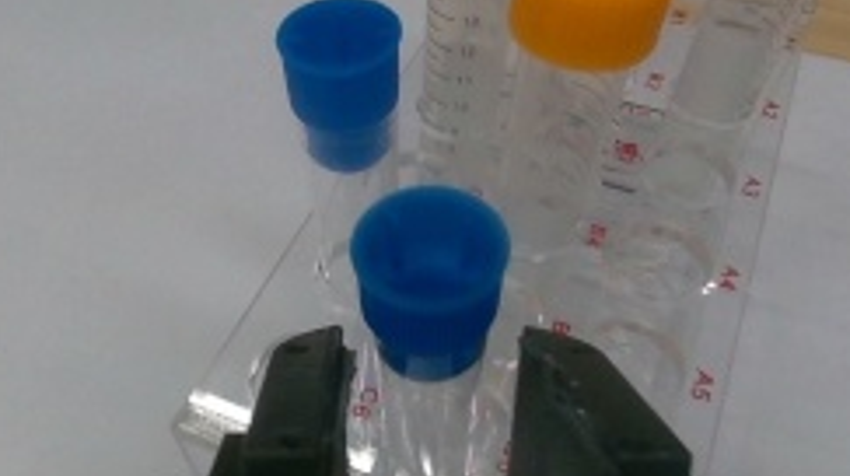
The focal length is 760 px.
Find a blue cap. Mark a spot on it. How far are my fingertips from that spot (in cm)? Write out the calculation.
Where the fingertips would meet: at (416, 397), depth ≈ 11.2 cm
Blue cap: at (431, 243), depth ≈ 7.0 cm
Ahead = object depth - fingertip depth = 7.0 - 11.2 = -4.2 cm
Right of the fingertips ≈ -0.2 cm
Down from the fingertips ≈ -1.7 cm
Straight-line distance = √(ahead² + right² + down²) = √((-4.2)² + (-0.2)² + (-1.7)²) = 4.5 cm
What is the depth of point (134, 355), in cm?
21.3
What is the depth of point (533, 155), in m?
0.124
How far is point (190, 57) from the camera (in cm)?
28.7
